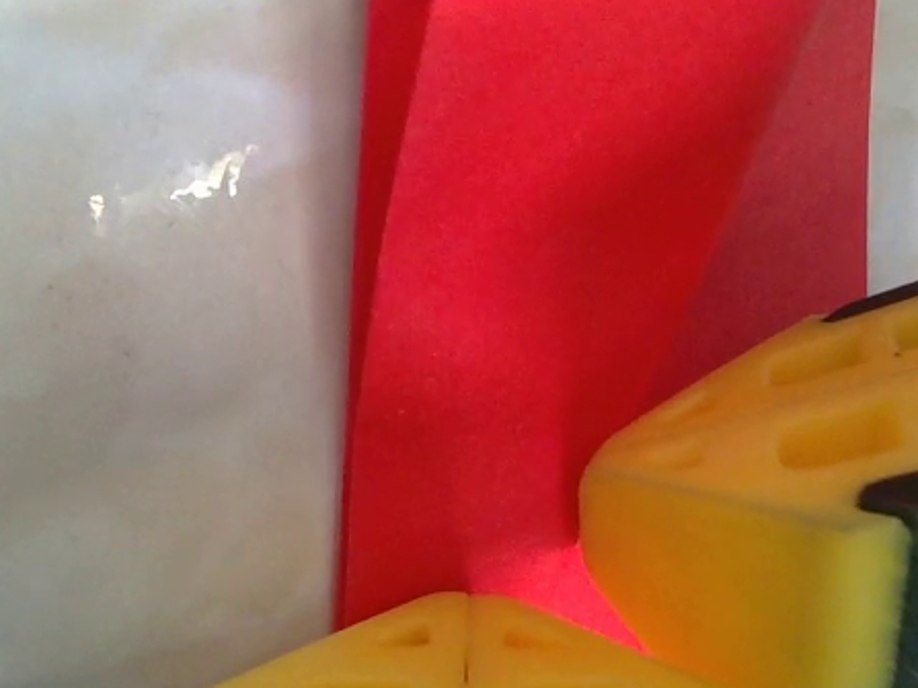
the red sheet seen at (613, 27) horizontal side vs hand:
right
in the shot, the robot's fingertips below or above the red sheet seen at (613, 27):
below
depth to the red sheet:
3.8 inches
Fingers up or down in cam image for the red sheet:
up
